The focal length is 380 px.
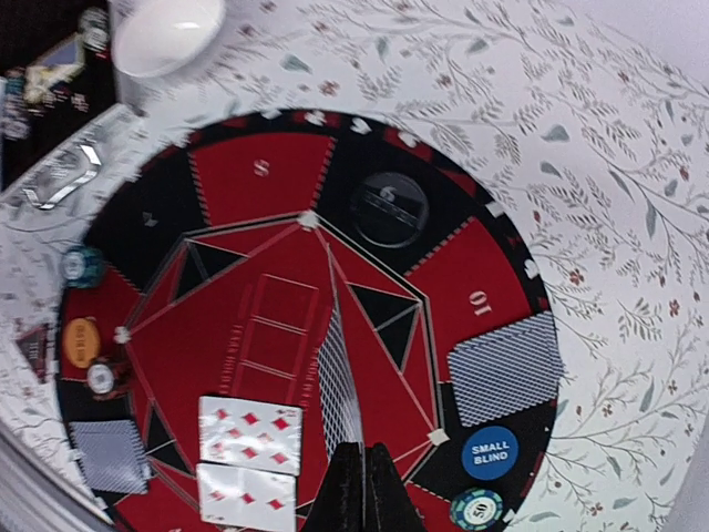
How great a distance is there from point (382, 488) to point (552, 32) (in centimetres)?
44.8

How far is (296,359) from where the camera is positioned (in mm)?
287

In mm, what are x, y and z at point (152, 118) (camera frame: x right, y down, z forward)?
(-208, -149, 328)

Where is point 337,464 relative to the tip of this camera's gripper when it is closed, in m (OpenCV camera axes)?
(-0.006, -0.006, -0.015)

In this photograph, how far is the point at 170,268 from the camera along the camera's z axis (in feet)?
0.992

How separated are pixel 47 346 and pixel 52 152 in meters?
0.203

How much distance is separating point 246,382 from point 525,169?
0.298 m

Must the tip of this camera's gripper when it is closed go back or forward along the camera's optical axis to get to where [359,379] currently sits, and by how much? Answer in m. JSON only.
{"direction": "forward", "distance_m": 0.190}

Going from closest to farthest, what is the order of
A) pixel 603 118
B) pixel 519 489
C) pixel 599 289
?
pixel 519 489, pixel 599 289, pixel 603 118

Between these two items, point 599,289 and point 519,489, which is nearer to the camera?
point 519,489

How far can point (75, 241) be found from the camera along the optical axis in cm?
31.3

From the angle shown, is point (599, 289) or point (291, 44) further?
point (291, 44)

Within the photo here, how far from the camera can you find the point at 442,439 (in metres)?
0.273

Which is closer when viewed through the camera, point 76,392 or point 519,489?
point 519,489

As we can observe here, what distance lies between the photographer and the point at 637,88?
313 mm

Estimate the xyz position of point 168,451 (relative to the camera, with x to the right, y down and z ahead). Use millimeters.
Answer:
(-167, 167, 279)

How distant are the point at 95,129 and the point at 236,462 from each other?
1.131 ft

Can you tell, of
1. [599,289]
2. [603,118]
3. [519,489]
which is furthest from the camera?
[603,118]

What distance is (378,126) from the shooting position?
12.27 inches

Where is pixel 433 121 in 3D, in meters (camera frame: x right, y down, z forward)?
(0.068, -0.126, 0.313)

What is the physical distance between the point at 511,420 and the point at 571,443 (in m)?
0.070

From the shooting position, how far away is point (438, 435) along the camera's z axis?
0.274 metres

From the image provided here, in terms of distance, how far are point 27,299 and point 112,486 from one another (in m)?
0.221

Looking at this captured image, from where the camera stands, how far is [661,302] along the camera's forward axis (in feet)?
0.922

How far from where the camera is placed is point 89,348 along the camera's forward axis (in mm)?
291

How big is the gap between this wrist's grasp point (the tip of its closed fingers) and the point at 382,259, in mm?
210

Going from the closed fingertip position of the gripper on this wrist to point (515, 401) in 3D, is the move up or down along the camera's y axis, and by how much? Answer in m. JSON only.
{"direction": "down", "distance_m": 0.058}
